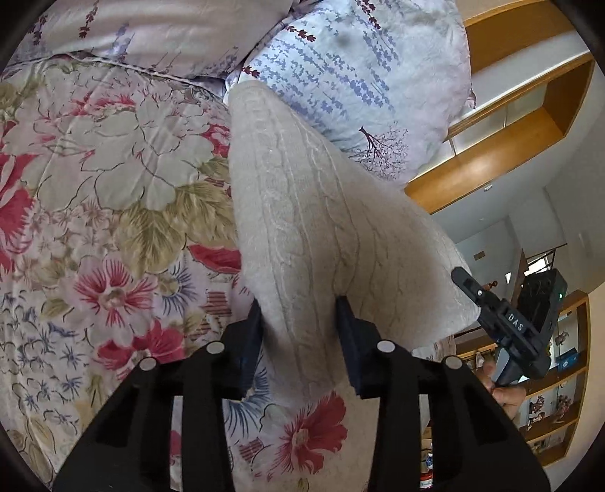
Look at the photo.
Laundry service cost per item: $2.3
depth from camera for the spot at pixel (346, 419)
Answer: 13.5 centimeters
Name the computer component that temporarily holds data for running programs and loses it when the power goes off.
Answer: RAM
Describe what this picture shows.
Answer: A black two-fingered gripper holds a cream cable-knit fabric item above a floral-patterned bedspread, with patterned pillows, wooden shelves and a hand near a black device in the background.
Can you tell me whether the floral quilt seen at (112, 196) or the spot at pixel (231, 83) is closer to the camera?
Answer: The floral quilt seen at (112, 196)
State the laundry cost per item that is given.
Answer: $2.3 per item
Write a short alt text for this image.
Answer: A black gripper holding cream knit fabric over a flowery bedspread.
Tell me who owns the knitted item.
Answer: The photo doesn't show who owns it, so I can't tell.
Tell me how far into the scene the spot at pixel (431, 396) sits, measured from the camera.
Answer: 6.2 centimeters
